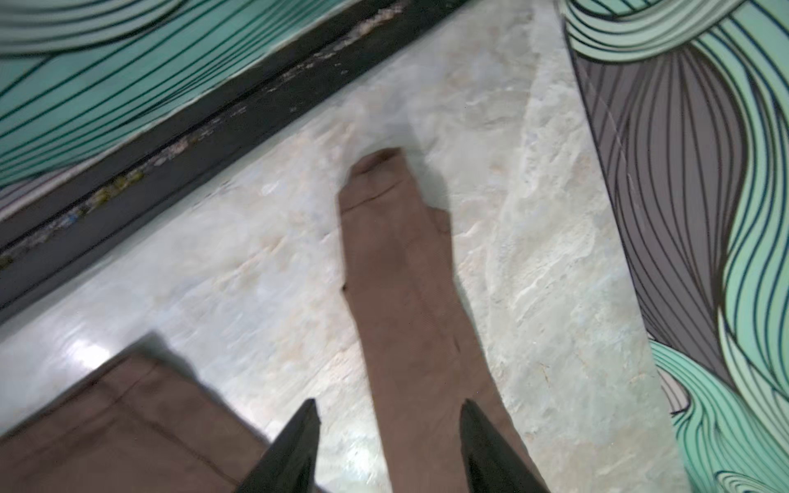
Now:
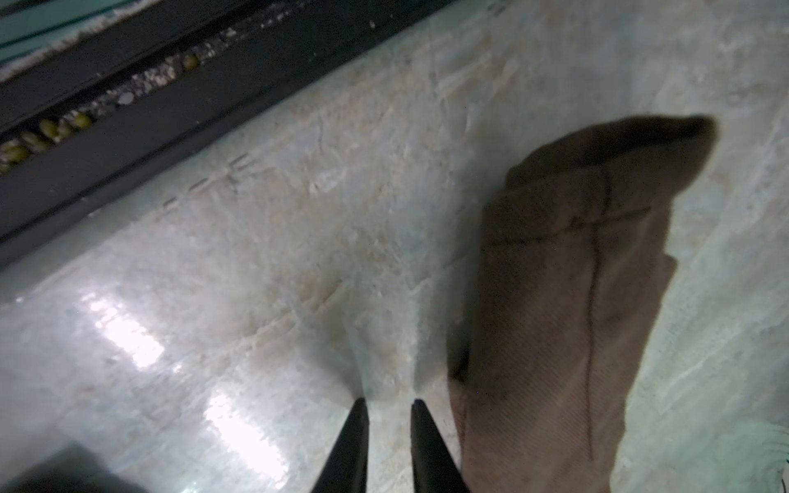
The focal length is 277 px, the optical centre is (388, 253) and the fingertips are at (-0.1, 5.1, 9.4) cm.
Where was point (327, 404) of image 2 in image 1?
[282, 308]
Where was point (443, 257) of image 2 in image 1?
[335, 222]
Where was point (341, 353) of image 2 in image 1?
[286, 278]
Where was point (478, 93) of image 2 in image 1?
[337, 141]
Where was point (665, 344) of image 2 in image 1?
[500, 270]
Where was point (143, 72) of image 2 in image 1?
[167, 147]
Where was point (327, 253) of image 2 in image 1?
[272, 223]
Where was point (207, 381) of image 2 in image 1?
[217, 293]
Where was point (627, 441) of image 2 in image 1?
[497, 341]
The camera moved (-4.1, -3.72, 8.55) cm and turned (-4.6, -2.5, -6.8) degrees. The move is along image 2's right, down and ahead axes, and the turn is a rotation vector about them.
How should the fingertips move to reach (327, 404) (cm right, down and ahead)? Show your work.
Same point in image 1: (282, 308)
Lens distortion: small
Corrected for the turn = (282, 308) rotated by (4.6, 2.5, 6.8) degrees = (292, 273)
Disparity in y = 273 - 404 = -131 px
Pixels from centre = 273 - 253 = 20 px
Depth = (focal length * move down - pixels from centre * move ahead) / disparity = (277 * (-3.72) - 20 * 8.55) / (-131) = (-1030.44 - 171) / (-131) = -1201.44 / (-131) = 9.2 cm
Right of the camera: about -2.0 cm
Down from the camera: about 4.7 cm
From the fingertips = (right, down, depth) - fingertips = (-2.0, 4.7, 9.2) - (-0.1, 5.1, 9.4) = (-1.9, -0.4, -0.2) cm
Would the fingertips close on that exact spot? yes
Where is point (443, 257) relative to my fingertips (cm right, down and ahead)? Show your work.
Same point in image 1: (335, 222)
Lens distortion: small
Corrected for the turn = (335, 222) rotated by (4.6, 2.5, 6.8) degrees = (352, 194)
Disparity in x = 352 - 443 = -91 px
Pixels from centre = 352 - 388 = -36 px
Depth = (focal length * move right - pixels from centre * move ahead) / disparity = (277 * (-4.1) - (-36) * 8.55) / (-91) = (-1135.7 - (-307.8)) / (-91) = -827.9 / (-91) = 9.1 cm
Right of the camera = (x - centre x) * depth / focal length = (443 - 388) * 9.1 / 277 = 1.8 cm
Down from the camera = (y - centre y) * depth / focal length = (257 - 253) * 9.1 / 277 = 0.1 cm
From the fingertips = (right, down, depth) - fingertips = (1.8, 0.1, 9.1) - (-0.1, 5.1, 9.4) = (1.9, -5.0, -0.3) cm
Would the fingertips close on that exact spot? no
